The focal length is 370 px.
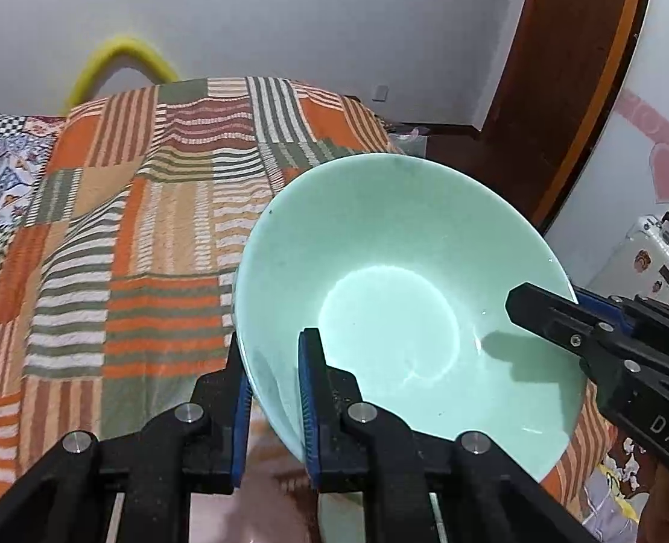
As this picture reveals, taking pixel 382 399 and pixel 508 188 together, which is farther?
pixel 508 188

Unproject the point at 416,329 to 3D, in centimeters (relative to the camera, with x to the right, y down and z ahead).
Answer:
(3.9, 2.7, 17.1)

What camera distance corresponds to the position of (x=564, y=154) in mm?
1671

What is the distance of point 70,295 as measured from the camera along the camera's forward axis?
0.313 meters

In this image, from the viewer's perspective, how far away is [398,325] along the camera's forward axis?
17.0cm

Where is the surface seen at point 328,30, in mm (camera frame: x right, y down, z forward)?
(8, -1069, 1406)

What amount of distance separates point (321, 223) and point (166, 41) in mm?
1448

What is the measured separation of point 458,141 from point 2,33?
2.518 metres

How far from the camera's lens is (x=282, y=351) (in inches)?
4.77

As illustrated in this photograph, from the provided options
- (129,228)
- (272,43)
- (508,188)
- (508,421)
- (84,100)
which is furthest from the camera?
(508,188)

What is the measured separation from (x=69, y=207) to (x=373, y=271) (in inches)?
20.37

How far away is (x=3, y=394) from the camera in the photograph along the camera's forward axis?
10.17 inches

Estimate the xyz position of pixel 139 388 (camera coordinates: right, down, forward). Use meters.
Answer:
(-0.164, 0.104, 0.277)

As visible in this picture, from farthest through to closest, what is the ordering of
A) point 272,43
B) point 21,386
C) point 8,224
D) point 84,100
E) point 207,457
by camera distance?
point 272,43
point 84,100
point 8,224
point 21,386
point 207,457

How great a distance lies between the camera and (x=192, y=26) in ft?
3.709

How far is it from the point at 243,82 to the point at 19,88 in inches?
42.14

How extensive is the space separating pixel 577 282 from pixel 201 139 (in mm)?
1408

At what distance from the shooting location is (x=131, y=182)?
44.6 cm

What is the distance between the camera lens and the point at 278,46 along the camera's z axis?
1.367 metres

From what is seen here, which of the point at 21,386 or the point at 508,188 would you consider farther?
the point at 508,188

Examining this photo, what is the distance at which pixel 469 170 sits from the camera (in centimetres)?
198.4

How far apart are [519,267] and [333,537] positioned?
21.4cm

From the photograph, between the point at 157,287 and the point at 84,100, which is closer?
the point at 157,287
